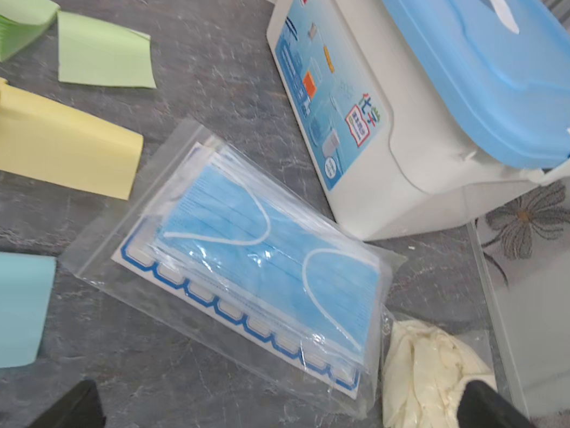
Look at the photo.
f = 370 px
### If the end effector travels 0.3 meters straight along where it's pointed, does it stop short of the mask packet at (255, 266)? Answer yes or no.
No

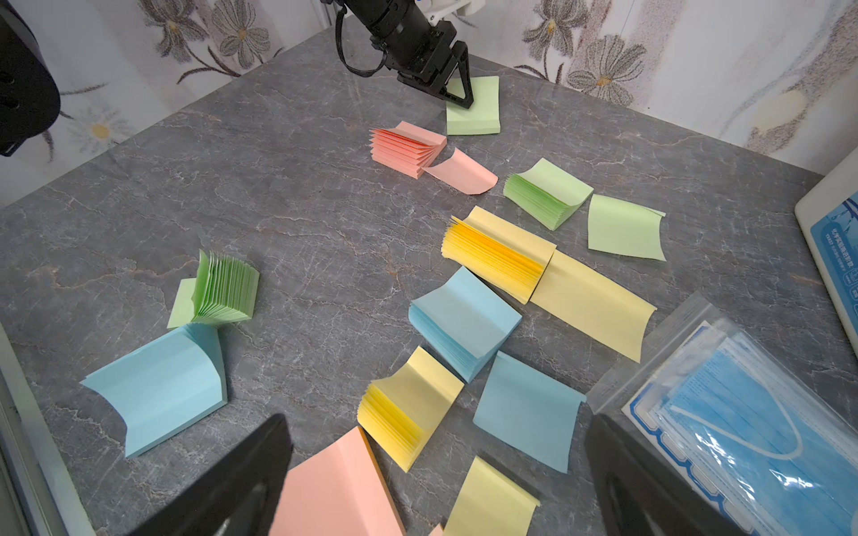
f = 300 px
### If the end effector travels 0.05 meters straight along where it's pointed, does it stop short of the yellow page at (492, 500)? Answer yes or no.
Yes

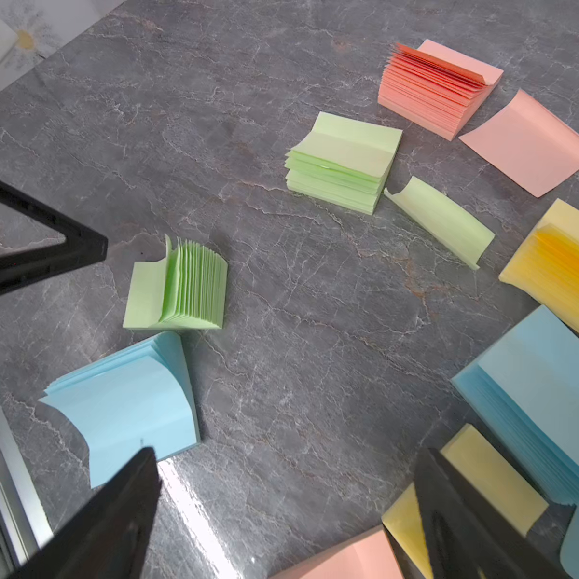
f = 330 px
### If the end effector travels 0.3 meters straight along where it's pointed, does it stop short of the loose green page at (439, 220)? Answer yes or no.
No

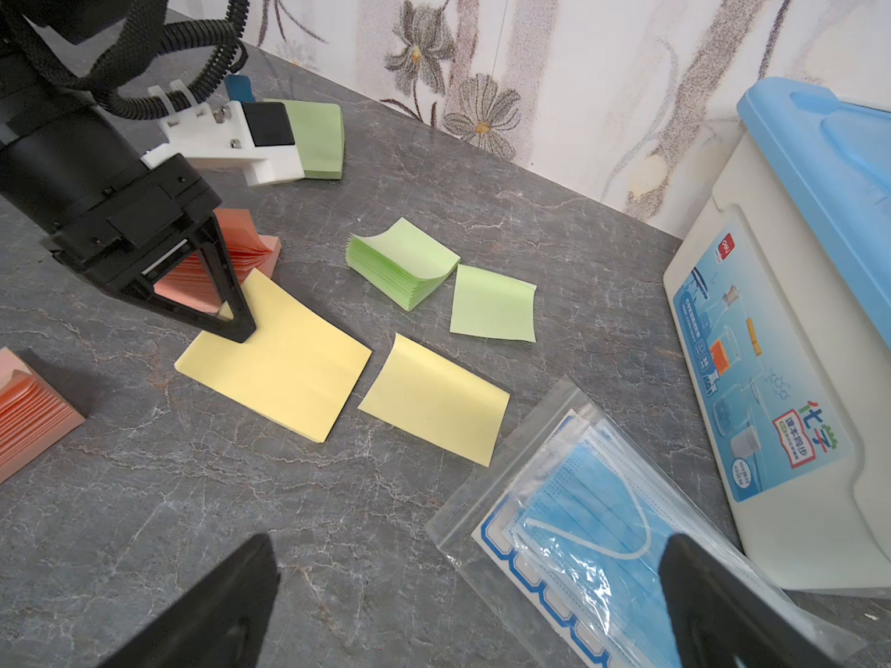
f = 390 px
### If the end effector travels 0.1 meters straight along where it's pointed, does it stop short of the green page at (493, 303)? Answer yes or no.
Yes

